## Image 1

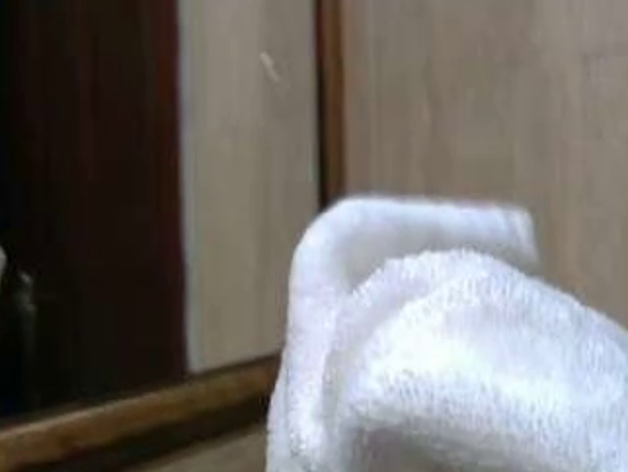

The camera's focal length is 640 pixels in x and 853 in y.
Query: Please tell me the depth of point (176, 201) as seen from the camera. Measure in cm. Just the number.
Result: 101.7
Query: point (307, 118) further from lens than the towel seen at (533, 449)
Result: yes
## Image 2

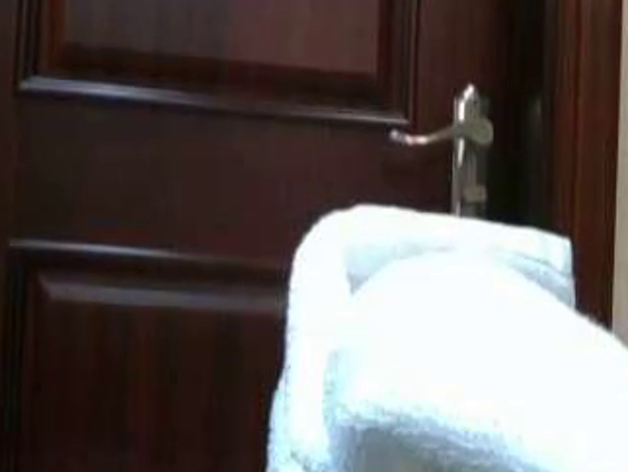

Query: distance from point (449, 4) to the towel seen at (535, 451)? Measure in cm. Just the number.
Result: 66.2
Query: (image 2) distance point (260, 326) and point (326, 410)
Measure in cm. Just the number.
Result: 56.4
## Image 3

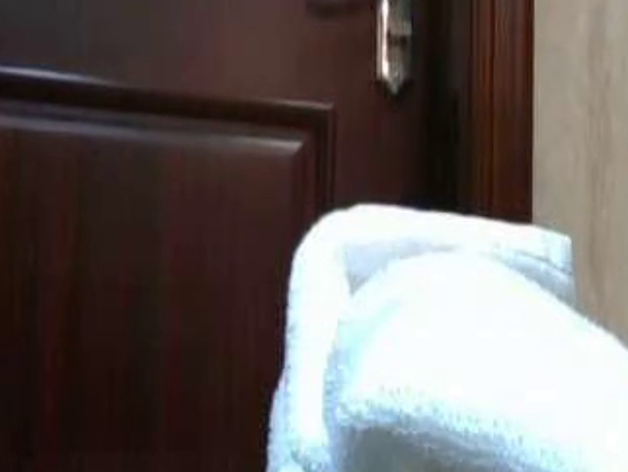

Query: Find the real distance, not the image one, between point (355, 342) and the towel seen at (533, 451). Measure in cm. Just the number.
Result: 5.1
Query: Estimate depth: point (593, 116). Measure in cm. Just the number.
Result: 69.1
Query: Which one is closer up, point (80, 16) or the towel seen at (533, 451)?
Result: towel seen at (533, 451)
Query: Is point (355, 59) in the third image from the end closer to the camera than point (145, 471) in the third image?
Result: no
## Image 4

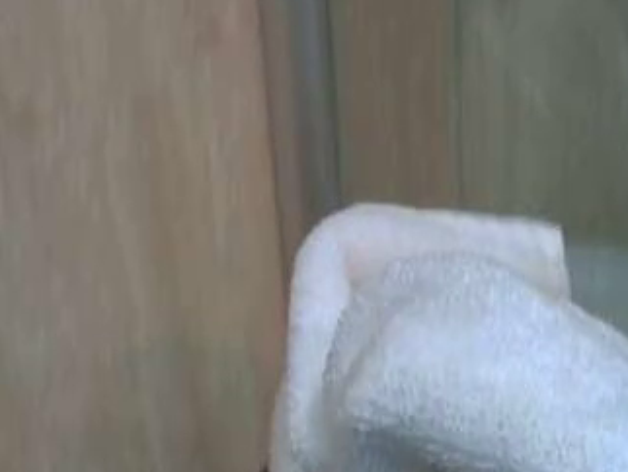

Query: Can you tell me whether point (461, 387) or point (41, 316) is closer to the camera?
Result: point (461, 387)
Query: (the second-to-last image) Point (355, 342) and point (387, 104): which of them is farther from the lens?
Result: point (387, 104)
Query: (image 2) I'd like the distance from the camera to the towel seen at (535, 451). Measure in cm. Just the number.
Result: 15.3
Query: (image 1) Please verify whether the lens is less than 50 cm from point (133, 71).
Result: no
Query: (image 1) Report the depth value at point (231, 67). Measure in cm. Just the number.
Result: 96.8
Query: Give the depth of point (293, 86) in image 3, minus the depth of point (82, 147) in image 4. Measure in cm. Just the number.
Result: 45.0
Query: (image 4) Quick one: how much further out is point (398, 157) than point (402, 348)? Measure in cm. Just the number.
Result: 35.0
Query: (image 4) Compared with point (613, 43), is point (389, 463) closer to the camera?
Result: yes
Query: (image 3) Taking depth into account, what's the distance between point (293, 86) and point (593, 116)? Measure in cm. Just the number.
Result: 33.8
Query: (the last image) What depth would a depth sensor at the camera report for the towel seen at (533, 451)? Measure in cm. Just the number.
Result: 13.7
